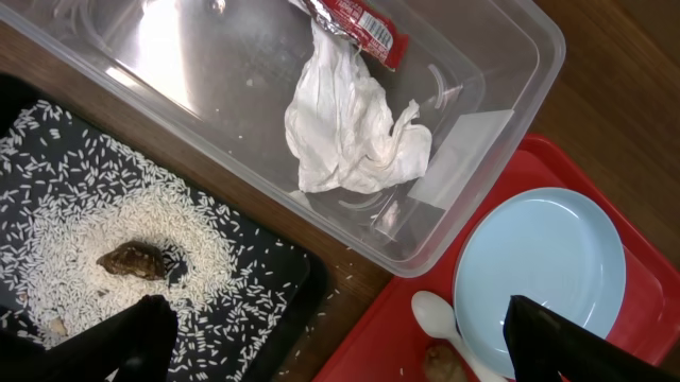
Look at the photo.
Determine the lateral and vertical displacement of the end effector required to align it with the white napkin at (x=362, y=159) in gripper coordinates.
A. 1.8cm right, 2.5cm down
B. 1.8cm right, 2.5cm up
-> A
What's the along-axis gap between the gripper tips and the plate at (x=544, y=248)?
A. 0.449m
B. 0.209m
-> B
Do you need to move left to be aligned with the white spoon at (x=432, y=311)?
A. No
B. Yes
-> A
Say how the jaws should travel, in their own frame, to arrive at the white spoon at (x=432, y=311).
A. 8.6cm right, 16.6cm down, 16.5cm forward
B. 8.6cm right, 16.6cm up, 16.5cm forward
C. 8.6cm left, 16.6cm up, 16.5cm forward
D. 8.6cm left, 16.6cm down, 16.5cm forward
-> A
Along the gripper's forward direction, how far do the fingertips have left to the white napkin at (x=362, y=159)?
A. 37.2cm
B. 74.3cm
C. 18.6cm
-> C
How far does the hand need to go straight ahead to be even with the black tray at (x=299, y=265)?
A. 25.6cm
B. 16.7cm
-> B
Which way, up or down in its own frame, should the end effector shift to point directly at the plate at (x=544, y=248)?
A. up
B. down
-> B
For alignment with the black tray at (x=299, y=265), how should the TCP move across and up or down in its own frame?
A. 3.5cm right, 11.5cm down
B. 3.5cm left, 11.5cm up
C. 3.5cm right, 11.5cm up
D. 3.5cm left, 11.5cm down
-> D
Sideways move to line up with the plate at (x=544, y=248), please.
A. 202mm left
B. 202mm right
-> B
